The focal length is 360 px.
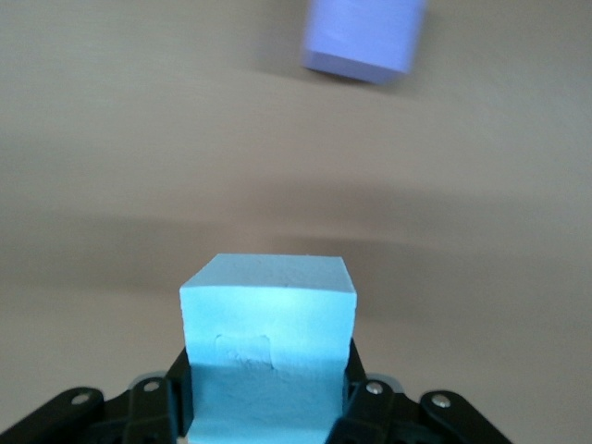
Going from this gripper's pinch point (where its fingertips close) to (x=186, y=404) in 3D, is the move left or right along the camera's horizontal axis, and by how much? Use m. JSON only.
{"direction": "left", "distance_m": 0.029}

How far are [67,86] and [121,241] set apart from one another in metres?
0.122

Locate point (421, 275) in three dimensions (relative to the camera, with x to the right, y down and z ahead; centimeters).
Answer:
(10.9, 4.6, 31.6)

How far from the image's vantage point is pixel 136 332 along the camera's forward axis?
314 millimetres

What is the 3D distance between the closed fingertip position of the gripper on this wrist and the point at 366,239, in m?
0.163

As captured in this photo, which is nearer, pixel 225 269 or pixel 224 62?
pixel 225 269

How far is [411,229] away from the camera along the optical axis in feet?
0.998

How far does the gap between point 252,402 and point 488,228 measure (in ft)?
0.862

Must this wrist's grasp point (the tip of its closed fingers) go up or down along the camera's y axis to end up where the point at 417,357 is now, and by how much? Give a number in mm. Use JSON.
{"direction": "down", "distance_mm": 67}

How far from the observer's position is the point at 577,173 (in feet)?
0.985

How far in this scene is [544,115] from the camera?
0.939 feet

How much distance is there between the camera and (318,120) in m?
0.277

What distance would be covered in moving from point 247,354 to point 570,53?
1.069 ft

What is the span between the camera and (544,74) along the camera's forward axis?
27.8 centimetres

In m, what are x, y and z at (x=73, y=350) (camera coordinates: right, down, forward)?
(-0.200, 0.112, 0.315)

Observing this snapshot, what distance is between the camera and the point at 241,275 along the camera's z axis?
0.138m

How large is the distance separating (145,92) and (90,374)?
9.96 inches

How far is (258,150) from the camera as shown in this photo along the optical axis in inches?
11.01

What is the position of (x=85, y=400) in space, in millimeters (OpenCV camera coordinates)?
(-63, 53, 105)

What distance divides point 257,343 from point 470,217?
0.245 m

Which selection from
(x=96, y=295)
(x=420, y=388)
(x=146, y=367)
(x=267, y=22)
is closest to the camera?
(x=267, y=22)

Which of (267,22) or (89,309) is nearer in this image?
(267,22)

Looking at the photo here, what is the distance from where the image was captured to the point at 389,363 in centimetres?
33.8

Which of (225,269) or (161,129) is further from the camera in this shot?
(161,129)

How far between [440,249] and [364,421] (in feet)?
0.797

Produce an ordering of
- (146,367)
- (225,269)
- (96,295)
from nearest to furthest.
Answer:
(225,269)
(96,295)
(146,367)

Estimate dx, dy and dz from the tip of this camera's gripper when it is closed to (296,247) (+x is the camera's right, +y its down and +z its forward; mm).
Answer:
(9, -40, 139)
